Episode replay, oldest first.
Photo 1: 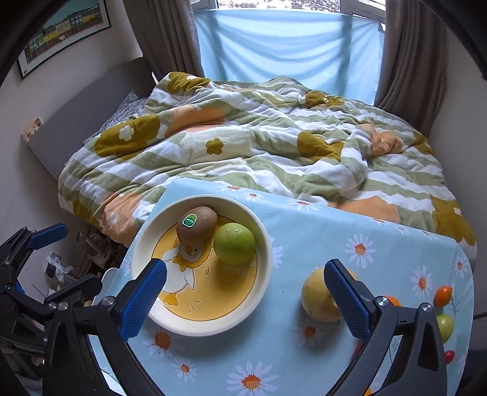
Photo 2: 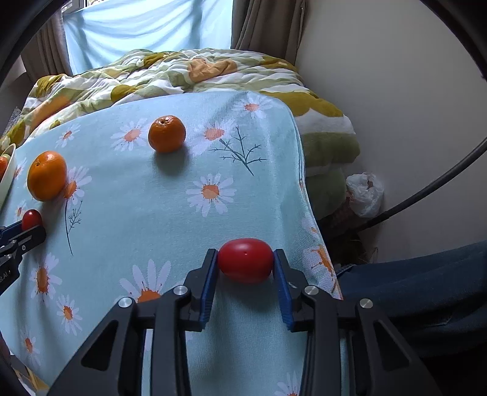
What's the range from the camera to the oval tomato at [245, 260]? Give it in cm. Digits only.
10.6
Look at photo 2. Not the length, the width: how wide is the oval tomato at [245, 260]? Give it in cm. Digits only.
3.4
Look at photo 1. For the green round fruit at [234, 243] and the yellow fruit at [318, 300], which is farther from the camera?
green round fruit
